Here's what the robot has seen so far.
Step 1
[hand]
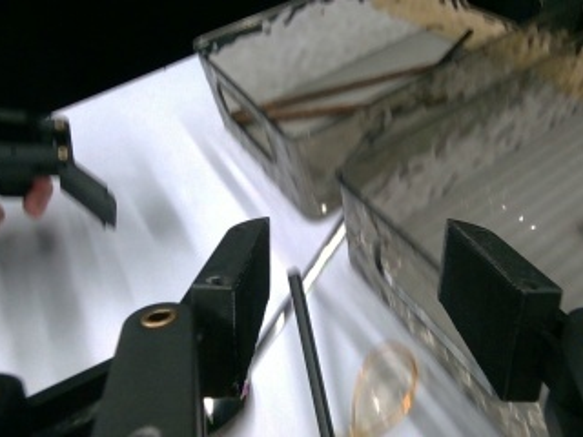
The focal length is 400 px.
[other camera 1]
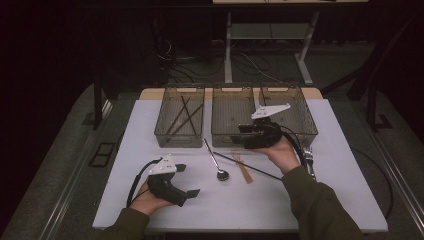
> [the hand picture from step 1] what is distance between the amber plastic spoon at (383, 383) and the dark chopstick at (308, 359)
about 1.6 inches
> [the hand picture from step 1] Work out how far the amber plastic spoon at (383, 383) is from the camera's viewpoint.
about 7.8 inches
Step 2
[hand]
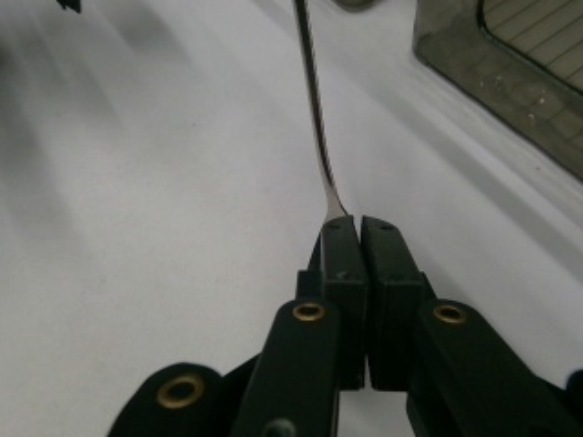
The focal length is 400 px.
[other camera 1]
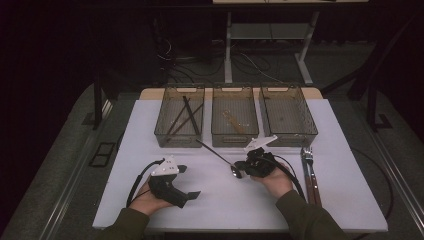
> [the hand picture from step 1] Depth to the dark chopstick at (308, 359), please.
about 8.0 inches
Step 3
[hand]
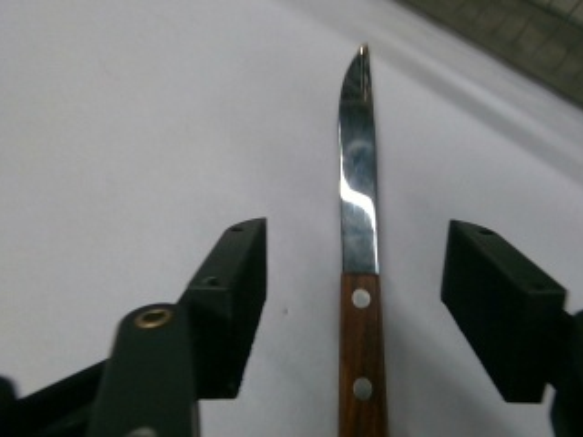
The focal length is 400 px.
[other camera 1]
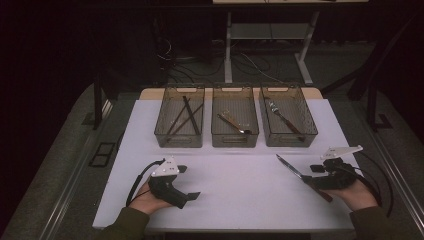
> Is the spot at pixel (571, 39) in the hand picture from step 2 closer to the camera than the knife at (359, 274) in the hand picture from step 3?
no
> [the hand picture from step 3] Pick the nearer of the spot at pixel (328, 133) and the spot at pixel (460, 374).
the spot at pixel (460, 374)
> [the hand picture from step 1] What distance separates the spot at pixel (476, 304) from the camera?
about 3.2 inches
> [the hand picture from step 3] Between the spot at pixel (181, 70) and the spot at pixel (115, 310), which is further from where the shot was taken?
the spot at pixel (181, 70)
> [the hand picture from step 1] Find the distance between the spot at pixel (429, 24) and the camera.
about 16.1 inches
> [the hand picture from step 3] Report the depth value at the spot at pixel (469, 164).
about 6.0 inches
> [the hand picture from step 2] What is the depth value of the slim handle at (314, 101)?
about 6.8 inches
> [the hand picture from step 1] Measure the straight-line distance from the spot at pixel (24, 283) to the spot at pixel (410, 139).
about 10.9 inches
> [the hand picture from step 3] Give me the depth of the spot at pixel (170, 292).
about 5.8 inches
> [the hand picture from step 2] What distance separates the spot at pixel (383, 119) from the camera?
about 6.5 inches
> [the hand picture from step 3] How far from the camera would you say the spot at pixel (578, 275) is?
about 5.2 inches
